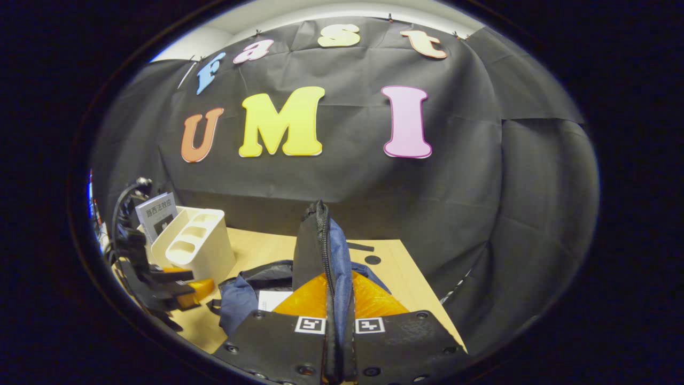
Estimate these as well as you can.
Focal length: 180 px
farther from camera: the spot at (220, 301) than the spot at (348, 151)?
nope
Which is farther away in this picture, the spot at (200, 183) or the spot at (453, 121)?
the spot at (200, 183)
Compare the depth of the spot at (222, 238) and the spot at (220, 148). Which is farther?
the spot at (220, 148)
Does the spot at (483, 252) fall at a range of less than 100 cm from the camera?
yep
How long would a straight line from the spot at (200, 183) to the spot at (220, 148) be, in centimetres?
around 21.5 cm
